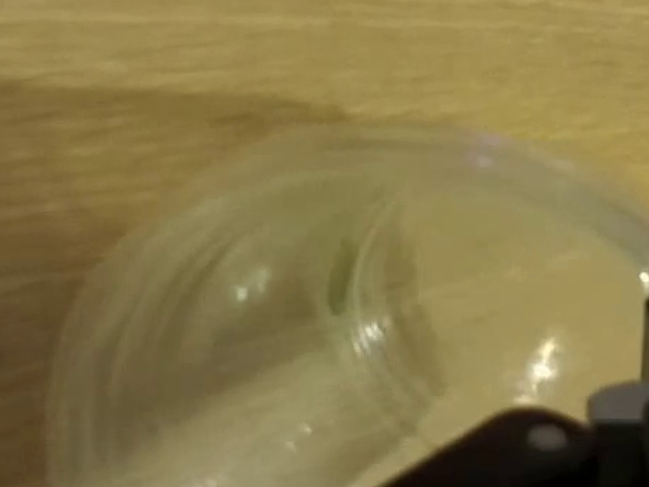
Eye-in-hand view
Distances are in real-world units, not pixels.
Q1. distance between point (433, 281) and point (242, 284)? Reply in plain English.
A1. 1.9 in

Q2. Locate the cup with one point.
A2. (301, 335)

